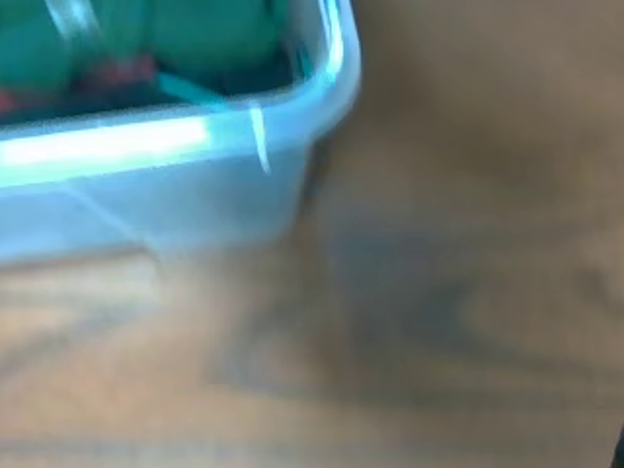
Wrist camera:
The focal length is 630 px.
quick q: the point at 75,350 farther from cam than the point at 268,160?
yep
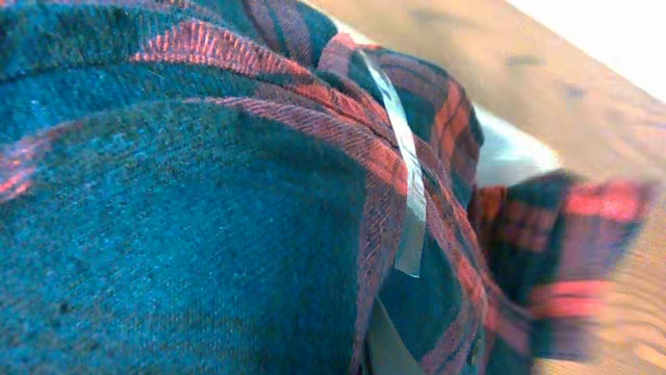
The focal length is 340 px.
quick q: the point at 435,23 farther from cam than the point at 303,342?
yep
